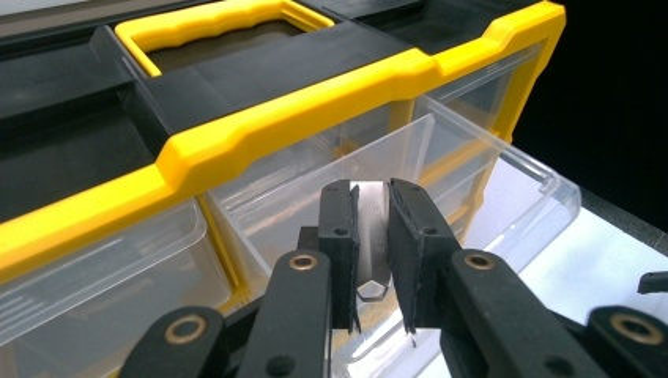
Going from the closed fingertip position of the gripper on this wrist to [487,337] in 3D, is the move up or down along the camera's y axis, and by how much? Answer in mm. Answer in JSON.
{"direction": "down", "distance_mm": 17}

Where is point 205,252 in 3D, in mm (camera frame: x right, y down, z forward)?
(-59, 29, 155)

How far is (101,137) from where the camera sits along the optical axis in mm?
136

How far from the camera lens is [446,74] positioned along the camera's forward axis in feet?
0.587

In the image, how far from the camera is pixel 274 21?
0.238m

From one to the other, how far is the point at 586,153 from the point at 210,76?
1196 millimetres

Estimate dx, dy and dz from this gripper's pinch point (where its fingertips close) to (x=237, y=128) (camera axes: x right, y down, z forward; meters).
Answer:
(-0.045, -0.030, 0.013)

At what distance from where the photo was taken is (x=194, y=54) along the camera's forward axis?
205 millimetres

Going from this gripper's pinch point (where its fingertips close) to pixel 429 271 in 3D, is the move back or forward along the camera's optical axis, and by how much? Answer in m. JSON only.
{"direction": "back", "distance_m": 0.036}

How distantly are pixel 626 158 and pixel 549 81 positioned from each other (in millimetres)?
302

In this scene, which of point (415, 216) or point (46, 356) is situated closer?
point (415, 216)

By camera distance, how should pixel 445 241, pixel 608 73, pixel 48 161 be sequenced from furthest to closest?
pixel 608 73
pixel 48 161
pixel 445 241

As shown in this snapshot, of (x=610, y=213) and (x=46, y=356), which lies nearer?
(x=46, y=356)

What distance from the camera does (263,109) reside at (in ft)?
0.443

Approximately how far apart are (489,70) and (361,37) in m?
0.081

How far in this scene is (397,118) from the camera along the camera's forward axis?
0.189m

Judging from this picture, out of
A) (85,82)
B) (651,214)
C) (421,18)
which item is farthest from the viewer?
(651,214)

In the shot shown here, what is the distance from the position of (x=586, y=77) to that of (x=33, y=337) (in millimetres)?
1193

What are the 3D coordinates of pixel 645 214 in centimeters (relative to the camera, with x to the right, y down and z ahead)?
(91.3, 7.5, 99.7)

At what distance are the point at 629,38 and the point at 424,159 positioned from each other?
3.188 ft

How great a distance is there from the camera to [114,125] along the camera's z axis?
141 mm

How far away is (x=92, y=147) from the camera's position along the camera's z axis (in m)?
0.132

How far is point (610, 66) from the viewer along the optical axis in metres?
0.874

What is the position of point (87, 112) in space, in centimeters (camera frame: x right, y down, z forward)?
(-10.6, -3.3, 14.5)

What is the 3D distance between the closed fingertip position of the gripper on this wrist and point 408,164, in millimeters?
87

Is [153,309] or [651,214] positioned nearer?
[153,309]

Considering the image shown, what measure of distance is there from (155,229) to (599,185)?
1.278m
